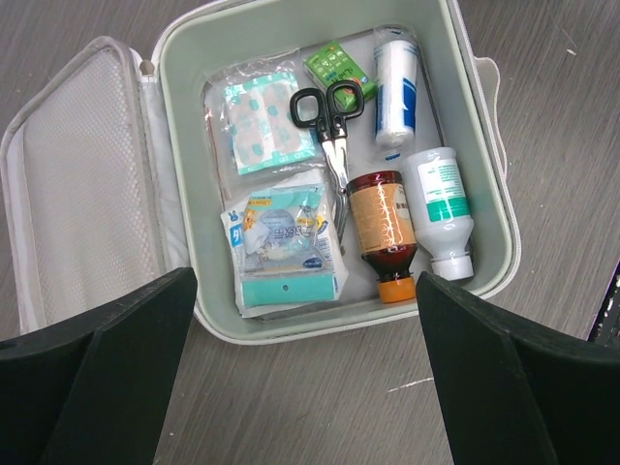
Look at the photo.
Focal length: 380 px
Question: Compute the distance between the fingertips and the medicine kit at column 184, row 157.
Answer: Approx. 18.5 centimeters.

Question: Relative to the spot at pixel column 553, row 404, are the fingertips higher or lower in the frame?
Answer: Higher.

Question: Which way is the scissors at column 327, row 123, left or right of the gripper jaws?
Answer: Right.

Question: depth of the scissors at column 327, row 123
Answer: Approx. 32.0 centimeters.

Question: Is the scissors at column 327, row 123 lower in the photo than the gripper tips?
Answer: No.

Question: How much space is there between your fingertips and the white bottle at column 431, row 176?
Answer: Approx. 17.3 centimeters.

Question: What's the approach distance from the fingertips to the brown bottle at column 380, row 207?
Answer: Approx. 11.7 centimeters.

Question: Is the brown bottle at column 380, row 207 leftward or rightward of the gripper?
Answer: Right.

